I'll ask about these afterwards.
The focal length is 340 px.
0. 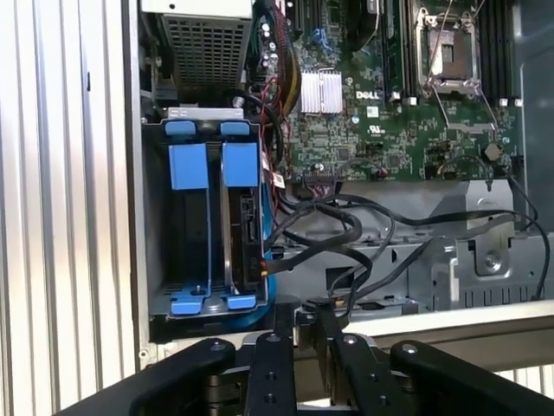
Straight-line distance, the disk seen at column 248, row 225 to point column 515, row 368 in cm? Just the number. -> 20.4
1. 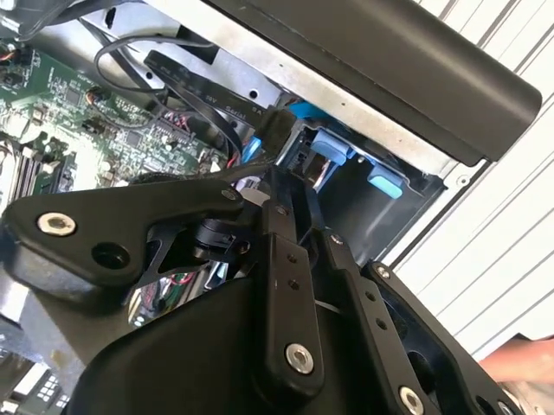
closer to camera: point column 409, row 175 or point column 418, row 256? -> point column 409, row 175
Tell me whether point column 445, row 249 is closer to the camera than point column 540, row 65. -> No
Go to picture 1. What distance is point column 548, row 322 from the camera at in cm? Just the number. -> 51.8
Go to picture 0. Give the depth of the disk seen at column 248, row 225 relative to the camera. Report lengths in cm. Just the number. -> 21.1
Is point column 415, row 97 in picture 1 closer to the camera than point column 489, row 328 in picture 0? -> Yes
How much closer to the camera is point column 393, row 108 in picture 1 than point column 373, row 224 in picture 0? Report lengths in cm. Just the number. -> 24.6
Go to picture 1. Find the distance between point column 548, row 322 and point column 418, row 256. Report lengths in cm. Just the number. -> 33.4
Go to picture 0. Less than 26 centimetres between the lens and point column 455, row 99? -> No
